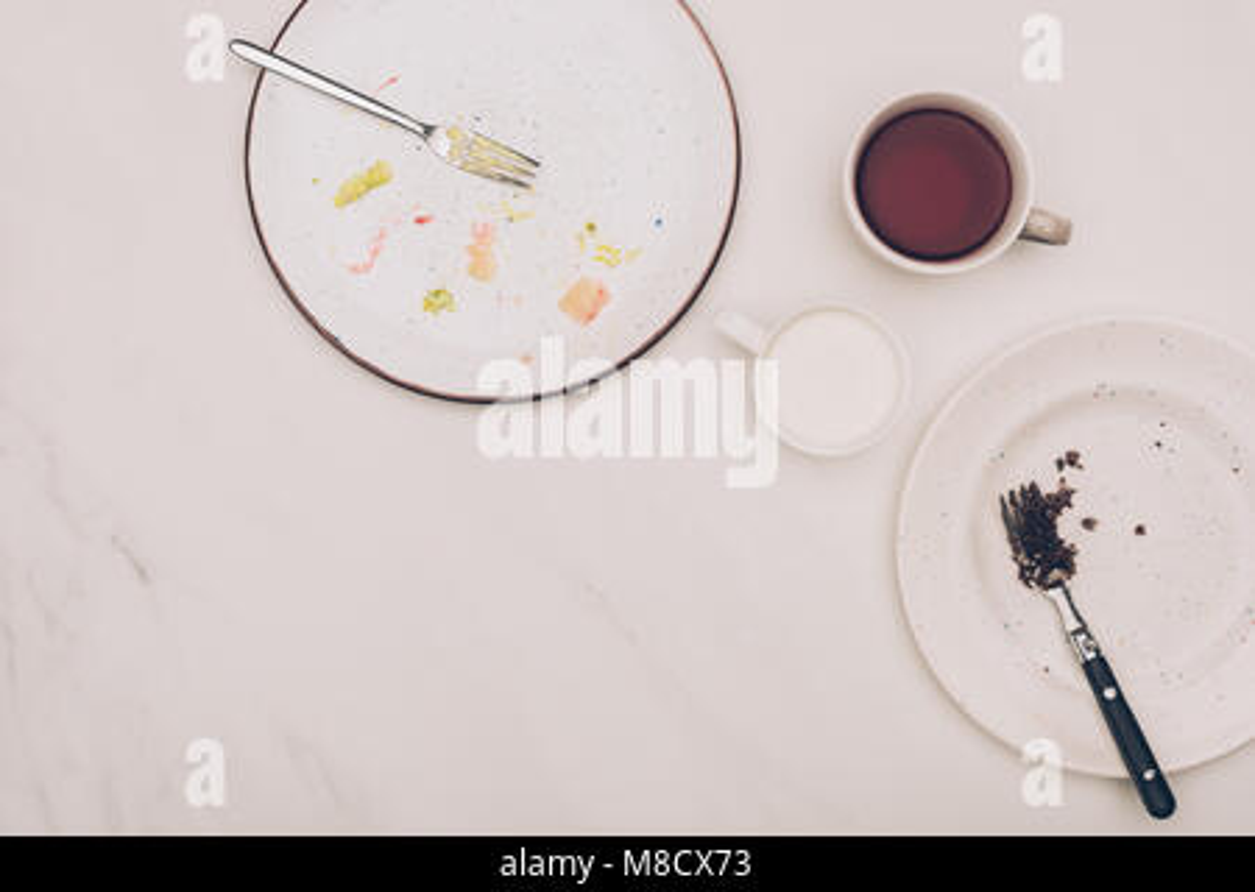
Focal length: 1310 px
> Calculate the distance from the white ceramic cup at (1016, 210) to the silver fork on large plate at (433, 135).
That's roughly 30.7 cm.
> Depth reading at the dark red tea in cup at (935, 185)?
68.1 cm, roughly.
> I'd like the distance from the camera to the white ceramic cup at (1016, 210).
66.9 cm or so.
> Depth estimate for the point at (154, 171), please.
The depth is 74.0 cm.
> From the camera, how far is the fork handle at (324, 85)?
I'd estimate 69.2 cm.
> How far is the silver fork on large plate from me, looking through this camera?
It's roughly 70.0 cm from the lens.
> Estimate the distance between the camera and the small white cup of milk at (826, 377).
About 70.2 cm from the camera.
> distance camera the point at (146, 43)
Close to 74.0 cm.
